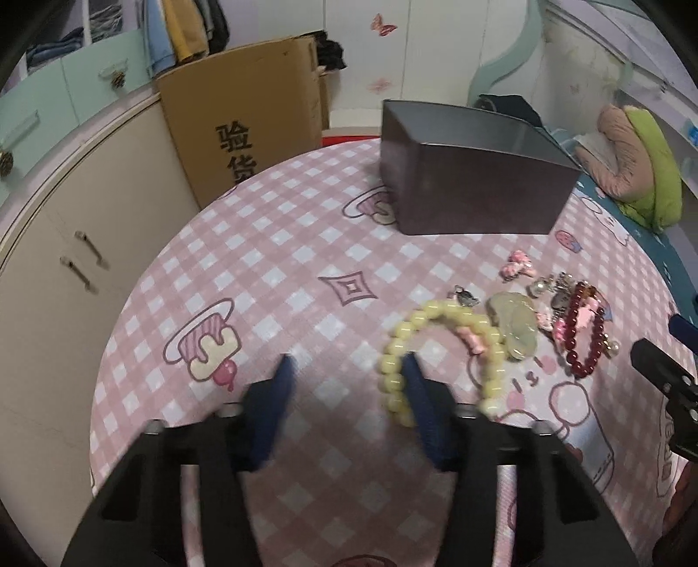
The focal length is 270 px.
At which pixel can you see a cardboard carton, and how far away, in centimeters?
(244, 130), 64.1 centimeters

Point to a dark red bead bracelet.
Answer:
(585,336)

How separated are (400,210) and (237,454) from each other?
0.160 metres

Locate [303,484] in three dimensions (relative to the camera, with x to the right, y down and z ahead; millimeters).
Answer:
(-21, 84, 95)

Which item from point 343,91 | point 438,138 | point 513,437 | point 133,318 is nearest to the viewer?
point 513,437

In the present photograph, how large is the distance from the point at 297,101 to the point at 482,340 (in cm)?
73.8

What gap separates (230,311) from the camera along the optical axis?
146 mm

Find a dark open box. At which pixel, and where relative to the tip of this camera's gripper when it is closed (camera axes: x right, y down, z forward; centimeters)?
(471, 174), offset (7.2, -10.5, 0.7)

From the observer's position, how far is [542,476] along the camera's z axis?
4.3 cm

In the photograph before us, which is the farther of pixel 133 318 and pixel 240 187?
pixel 240 187

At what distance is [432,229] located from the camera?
176 mm

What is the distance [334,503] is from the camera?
90mm

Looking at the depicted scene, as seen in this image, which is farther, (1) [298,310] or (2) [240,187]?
(2) [240,187]

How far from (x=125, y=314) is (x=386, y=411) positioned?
7.20 inches

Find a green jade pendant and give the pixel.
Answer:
(516, 325)

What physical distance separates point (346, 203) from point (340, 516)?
199 millimetres

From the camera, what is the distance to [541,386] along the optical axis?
115mm

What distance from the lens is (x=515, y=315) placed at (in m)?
0.133

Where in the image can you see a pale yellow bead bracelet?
[436,320]

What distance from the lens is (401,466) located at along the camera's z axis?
0.327ft

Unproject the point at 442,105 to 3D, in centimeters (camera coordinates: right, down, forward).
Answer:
(7.7, -15.6, 17.7)

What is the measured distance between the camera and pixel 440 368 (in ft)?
0.414
